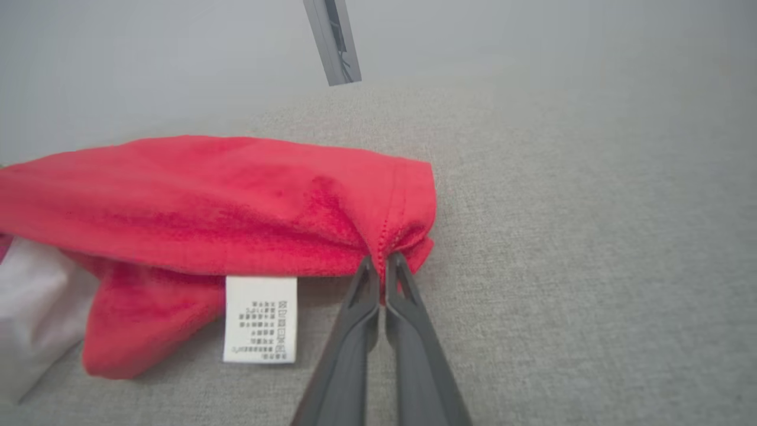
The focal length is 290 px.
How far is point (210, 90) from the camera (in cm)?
57.9
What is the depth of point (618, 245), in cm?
12.2
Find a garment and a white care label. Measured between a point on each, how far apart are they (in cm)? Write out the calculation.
Garment: pixel (174, 212), depth ≈ 11.9 cm
White care label: pixel (261, 296), depth ≈ 10.9 cm
Offset across the image ≈ 5.2 cm
Depth offset = 11.9 - 10.9 = 1.0 cm
Straight-line distance = sqrt(offset across the image^2 + depth offset^2) = sqrt(5.2^2 + 1.0^2) = 5.3 cm
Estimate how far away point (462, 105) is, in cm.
22.3
